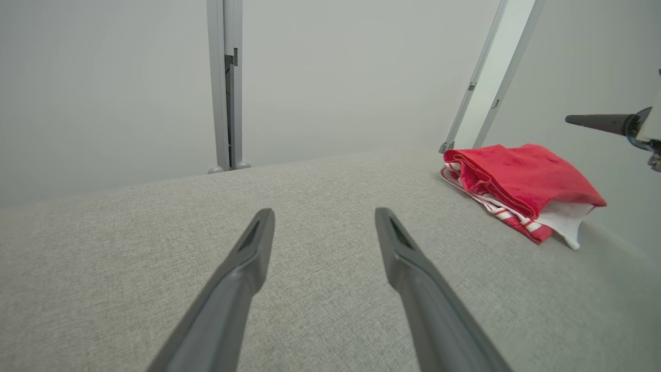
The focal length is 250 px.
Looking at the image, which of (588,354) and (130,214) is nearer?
(588,354)

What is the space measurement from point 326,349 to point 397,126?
89.5 cm

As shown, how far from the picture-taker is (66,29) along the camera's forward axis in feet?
1.157

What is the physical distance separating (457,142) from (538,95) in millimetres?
357

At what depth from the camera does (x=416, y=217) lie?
0.956 feet

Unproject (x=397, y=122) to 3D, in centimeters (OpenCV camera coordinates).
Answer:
(24.7, -27.5, 92.1)

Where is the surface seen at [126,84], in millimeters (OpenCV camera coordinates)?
(-357, -198, 432)

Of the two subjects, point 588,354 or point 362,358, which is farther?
point 588,354

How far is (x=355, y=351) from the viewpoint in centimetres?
15.2

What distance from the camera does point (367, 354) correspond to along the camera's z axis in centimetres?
15.2

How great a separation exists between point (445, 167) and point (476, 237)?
0.550 feet

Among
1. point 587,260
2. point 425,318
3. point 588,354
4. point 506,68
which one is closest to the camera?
point 425,318

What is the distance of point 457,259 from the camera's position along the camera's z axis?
240 millimetres

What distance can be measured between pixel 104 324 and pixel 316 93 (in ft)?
2.130

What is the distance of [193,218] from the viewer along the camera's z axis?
23.6 cm

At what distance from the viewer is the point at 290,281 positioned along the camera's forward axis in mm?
187

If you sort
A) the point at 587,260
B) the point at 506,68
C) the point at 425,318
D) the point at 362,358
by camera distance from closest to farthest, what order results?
the point at 425,318
the point at 362,358
the point at 587,260
the point at 506,68

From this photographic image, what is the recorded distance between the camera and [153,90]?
0.459 meters

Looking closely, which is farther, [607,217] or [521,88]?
[521,88]

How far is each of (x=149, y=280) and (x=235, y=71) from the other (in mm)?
499

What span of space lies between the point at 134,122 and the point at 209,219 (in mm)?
378

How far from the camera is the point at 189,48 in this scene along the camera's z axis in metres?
0.462

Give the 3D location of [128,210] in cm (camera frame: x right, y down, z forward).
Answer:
(-19.3, 1.3, 23.7)
